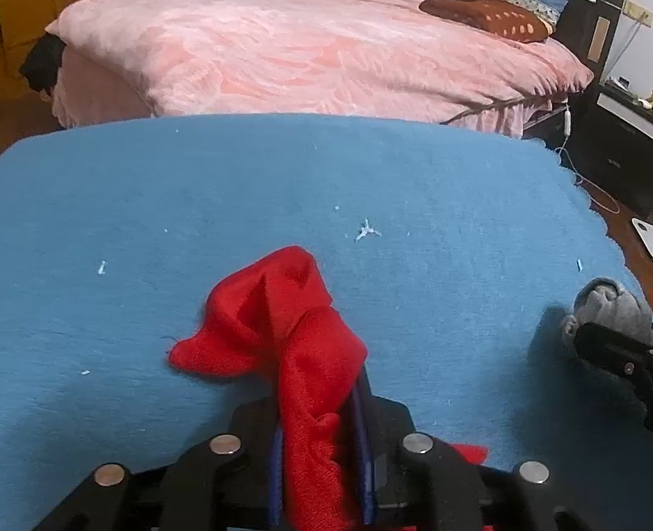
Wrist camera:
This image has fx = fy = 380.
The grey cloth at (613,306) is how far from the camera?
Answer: Roughly 145 mm from the viewpoint.
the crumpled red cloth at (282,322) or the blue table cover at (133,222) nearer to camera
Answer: The crumpled red cloth, by the look of it.
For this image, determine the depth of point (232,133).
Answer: It's about 306 mm away.
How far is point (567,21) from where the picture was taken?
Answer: It's about 1354 mm away.
